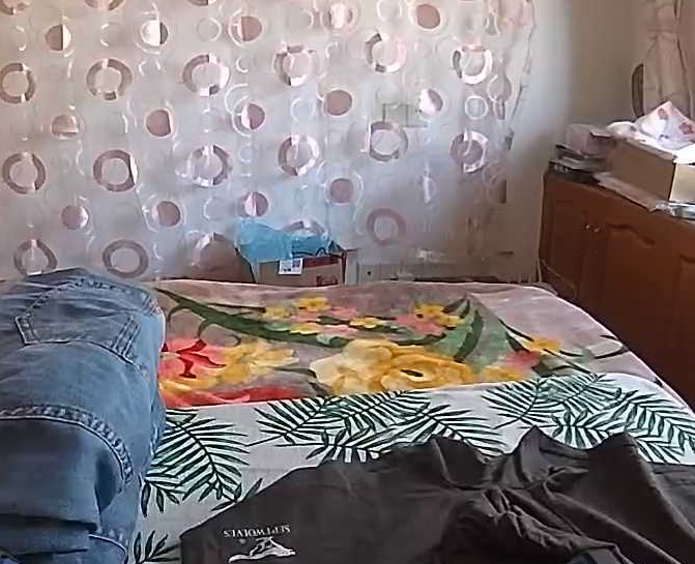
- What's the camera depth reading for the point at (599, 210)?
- Approximately 1.99 m.
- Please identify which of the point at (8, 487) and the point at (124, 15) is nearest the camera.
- The point at (8, 487).
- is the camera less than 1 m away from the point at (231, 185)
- No.
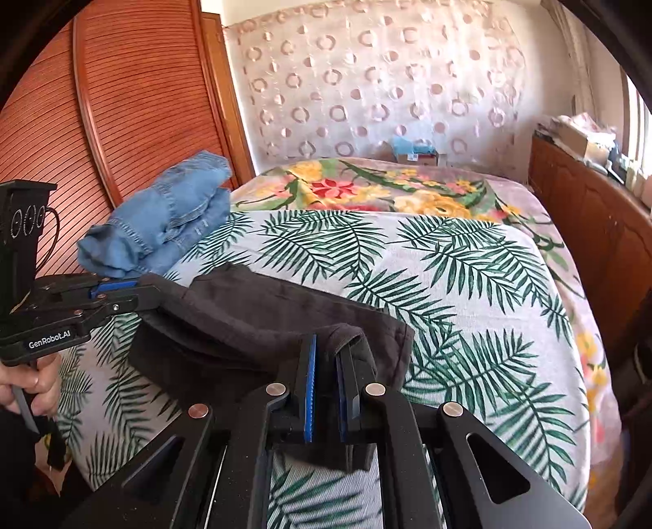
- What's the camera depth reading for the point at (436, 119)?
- Approximately 1.44 m.
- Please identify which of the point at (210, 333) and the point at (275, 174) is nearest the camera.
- The point at (210, 333).
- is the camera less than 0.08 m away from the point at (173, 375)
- No.
